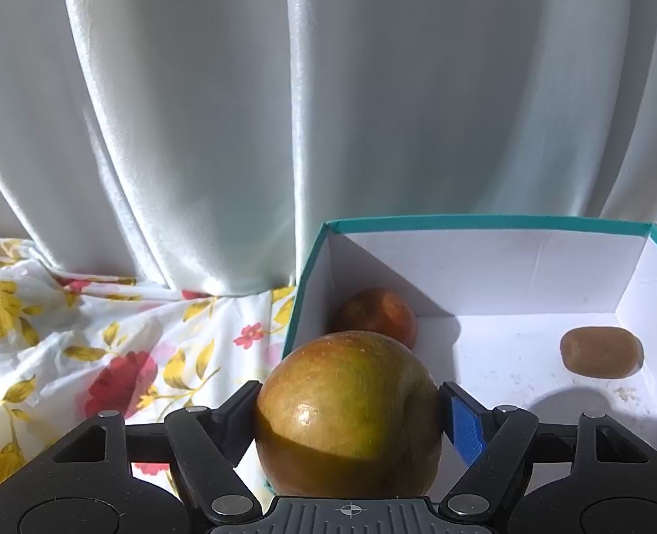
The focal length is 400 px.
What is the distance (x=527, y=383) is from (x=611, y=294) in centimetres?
13.0

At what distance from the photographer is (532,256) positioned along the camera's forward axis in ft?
0.99

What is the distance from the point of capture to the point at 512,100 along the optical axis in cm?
30.9

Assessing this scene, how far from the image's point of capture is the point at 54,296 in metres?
0.36

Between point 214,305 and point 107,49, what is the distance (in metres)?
0.27

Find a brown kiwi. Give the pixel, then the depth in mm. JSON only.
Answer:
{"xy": [601, 352], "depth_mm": 266}

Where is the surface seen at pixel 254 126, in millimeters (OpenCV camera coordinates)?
(-59, -112, 302)

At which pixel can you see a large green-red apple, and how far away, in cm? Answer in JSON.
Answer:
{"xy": [349, 416], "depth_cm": 10.0}

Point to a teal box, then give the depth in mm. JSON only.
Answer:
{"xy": [482, 224], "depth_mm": 290}

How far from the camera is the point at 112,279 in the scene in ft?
1.31

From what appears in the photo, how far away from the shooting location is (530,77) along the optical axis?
29.4 centimetres

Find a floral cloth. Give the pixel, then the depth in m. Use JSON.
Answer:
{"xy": [54, 346], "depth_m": 0.318}

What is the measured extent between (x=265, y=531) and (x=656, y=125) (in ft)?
1.57

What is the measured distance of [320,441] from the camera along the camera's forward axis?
0.10m

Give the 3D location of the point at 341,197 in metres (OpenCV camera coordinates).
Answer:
(0.011, -0.060, 0.341)

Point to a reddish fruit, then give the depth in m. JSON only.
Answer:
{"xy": [378, 314], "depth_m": 0.298}

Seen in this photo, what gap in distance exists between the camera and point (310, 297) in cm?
27.2

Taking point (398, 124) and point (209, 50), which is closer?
point (209, 50)

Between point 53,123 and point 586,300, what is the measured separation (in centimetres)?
52.2

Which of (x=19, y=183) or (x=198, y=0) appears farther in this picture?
(x=19, y=183)

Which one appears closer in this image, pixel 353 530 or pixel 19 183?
pixel 353 530

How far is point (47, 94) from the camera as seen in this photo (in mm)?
267
